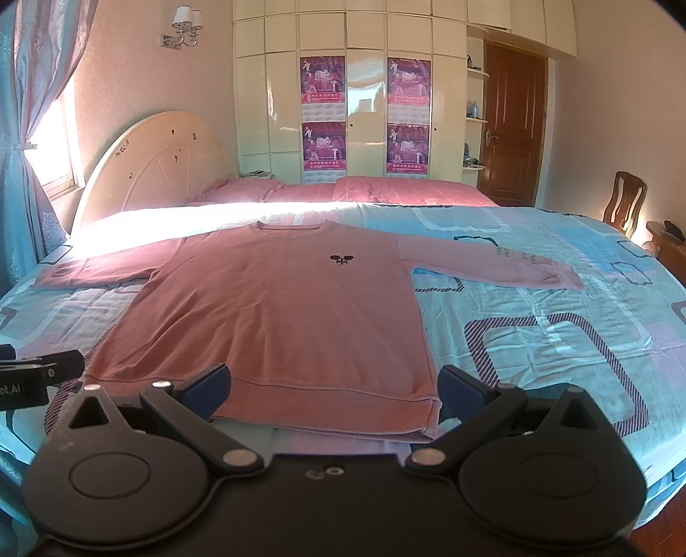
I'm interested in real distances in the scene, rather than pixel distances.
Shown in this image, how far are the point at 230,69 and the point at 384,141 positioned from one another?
156.6cm

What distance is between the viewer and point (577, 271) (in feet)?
1.798

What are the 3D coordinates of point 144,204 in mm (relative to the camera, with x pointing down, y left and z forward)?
(-443, 939, 1316)

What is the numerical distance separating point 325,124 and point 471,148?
162.1 centimetres

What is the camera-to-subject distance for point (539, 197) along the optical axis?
331.4 centimetres

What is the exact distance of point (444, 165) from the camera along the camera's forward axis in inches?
108.38

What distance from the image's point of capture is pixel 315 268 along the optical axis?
22.58 inches

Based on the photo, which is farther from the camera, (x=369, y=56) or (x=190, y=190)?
(x=369, y=56)

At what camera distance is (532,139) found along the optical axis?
2.940 metres

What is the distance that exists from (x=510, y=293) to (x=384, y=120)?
257.7 centimetres

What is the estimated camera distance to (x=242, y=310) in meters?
0.465

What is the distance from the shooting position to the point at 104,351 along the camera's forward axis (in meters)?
0.366

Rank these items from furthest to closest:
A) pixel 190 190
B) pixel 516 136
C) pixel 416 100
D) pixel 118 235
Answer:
pixel 516 136
pixel 416 100
pixel 190 190
pixel 118 235

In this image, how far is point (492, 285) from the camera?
521 millimetres

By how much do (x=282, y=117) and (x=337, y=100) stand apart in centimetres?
51.2

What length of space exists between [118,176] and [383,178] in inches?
68.86

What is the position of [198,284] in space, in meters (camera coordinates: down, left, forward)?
(-0.019, 0.243, 0.529)

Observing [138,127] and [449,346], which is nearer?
[449,346]

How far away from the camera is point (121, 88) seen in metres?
1.029

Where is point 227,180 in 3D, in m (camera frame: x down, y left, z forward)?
(-0.890, 0.844, 2.273)

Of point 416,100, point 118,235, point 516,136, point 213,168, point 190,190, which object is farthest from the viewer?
point 516,136

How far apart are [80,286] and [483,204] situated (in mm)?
1913

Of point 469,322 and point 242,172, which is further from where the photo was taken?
point 242,172
